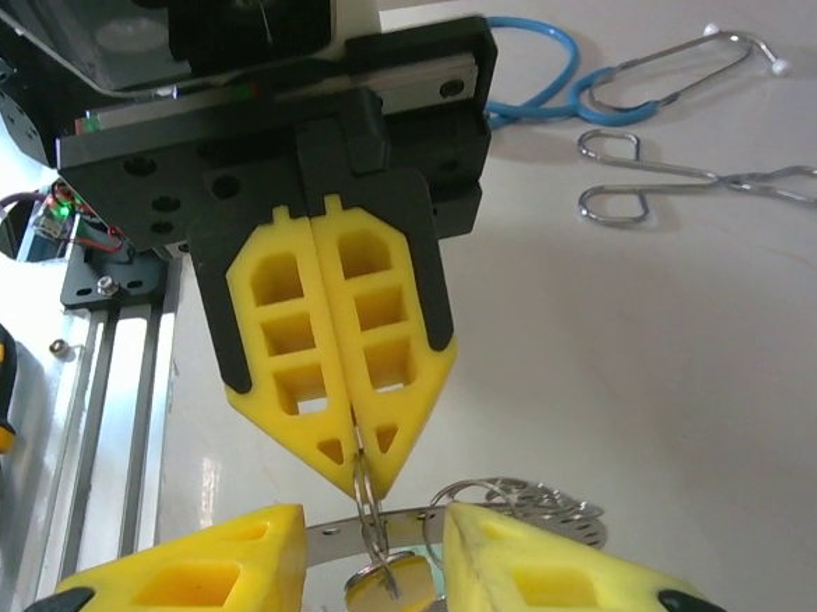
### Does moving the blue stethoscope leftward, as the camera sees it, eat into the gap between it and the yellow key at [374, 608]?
Yes.

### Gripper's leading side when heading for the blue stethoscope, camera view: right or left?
Right.

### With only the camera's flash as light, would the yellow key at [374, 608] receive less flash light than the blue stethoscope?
No.

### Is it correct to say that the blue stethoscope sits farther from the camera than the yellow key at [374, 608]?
Yes.

